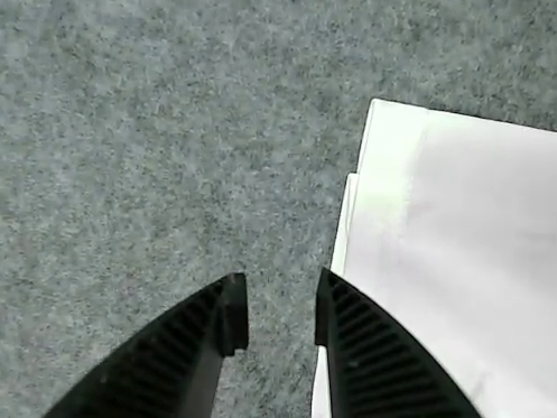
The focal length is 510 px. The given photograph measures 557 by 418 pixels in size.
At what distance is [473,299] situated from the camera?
191 mm

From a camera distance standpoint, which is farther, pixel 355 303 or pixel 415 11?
pixel 415 11

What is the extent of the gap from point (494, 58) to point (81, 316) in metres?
0.181

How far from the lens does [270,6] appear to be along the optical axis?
0.587ft

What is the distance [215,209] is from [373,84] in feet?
0.240

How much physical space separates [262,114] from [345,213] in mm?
47

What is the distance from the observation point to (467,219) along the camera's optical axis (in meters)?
0.186

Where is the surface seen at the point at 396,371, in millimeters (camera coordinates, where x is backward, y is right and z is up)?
(-93, 21, -29)

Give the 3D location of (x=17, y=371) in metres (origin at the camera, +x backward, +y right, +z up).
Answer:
(-0.207, -0.107, -0.066)

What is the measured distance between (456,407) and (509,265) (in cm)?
11.8

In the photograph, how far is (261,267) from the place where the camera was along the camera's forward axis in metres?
0.195

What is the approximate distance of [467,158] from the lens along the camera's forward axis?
183 millimetres

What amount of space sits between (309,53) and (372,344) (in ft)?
0.376

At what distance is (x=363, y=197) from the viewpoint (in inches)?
7.36

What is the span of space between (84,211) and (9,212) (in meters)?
0.030

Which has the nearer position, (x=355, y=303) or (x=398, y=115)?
(x=355, y=303)

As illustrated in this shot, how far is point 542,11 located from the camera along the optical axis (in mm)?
175

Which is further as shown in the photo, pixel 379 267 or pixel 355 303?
pixel 379 267

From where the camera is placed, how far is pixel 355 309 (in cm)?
11.3

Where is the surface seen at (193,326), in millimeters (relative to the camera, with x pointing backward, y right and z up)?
(-109, -18, -25)

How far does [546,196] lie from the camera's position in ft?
0.602
